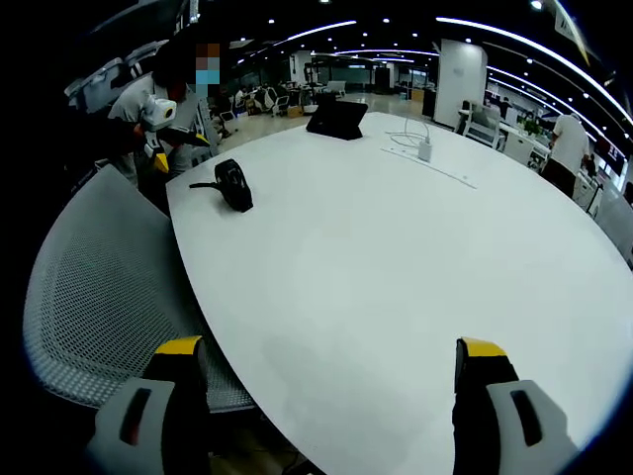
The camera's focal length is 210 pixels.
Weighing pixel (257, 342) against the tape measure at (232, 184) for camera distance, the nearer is pixel (257, 342).
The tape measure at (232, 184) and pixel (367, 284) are 28.6 cm apart.
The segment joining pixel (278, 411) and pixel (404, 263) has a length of 23.5 cm.
